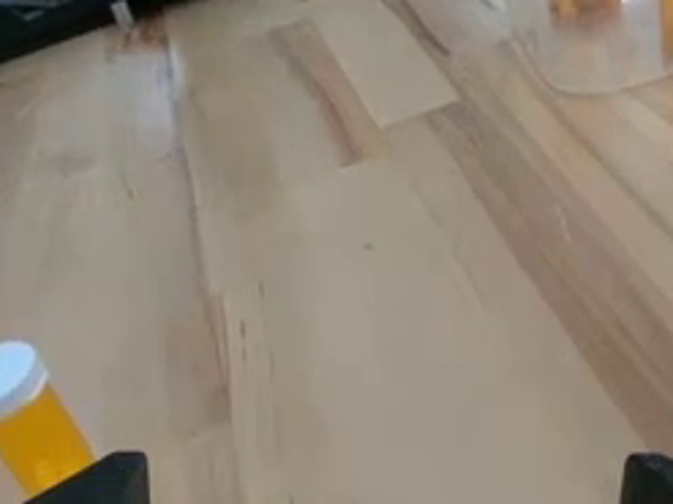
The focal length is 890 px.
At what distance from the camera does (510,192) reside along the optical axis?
1.153 ft

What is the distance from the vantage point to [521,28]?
445mm

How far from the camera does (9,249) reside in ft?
1.409

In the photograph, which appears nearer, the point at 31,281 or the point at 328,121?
the point at 31,281

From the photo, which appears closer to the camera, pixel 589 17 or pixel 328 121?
pixel 589 17

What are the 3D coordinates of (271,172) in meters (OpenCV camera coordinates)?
(-0.031, -0.036, 0.419)

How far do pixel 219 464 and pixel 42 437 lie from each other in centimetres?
5.6

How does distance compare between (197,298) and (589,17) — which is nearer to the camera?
(197,298)

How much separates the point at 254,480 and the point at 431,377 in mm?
64

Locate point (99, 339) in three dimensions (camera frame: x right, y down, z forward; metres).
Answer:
(-0.093, 0.035, 0.346)

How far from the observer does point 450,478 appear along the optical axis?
24.4 centimetres

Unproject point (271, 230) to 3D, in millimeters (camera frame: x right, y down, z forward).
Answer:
(-28, -9, 377)

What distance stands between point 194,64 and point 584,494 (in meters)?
0.411

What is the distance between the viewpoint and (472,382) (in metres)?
0.272

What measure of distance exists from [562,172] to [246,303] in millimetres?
133

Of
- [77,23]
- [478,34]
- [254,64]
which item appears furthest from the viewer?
[77,23]

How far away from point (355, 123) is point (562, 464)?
0.780 feet

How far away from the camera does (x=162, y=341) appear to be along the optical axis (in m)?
0.333

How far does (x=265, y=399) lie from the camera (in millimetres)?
291

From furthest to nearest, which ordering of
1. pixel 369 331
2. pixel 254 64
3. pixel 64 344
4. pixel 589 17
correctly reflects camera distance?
pixel 254 64, pixel 589 17, pixel 64 344, pixel 369 331

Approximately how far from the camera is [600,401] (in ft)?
0.827

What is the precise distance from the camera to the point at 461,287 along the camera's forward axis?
31.2cm

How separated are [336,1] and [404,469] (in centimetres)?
40.1
